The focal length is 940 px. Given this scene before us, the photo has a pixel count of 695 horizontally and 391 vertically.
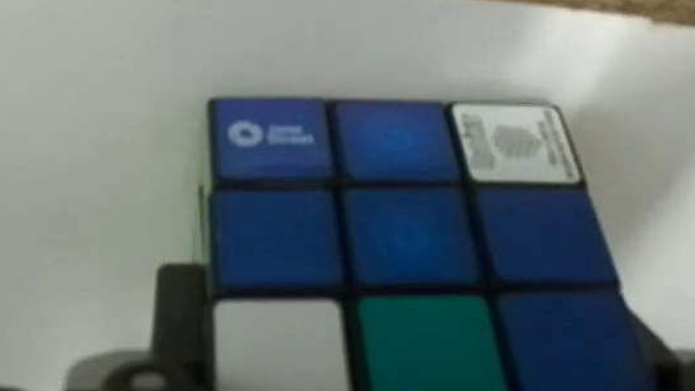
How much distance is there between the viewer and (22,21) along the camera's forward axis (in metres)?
0.134

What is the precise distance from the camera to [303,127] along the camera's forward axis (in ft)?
0.492

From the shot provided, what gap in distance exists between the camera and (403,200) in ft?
0.479

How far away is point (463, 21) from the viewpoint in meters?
0.149

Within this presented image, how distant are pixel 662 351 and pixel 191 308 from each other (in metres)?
0.068

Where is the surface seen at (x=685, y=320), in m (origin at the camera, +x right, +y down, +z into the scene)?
(0.071, 0.027, 0.213)

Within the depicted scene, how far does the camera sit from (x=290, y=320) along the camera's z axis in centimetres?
13.0

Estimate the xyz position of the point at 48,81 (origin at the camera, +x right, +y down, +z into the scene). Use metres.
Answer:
(-0.046, -0.018, 0.142)

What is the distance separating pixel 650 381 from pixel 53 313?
10.7cm

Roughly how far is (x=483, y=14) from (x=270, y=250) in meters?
0.048

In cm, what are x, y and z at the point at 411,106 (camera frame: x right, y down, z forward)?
(1.0, -1.4, 15.7)

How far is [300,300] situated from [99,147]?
0.045 metres

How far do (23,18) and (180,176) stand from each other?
3.9 cm

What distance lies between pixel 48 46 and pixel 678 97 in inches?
4.04

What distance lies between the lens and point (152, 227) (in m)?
0.166

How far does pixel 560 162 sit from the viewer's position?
0.511ft

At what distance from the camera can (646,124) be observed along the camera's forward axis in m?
0.170

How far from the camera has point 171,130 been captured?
0.153 meters
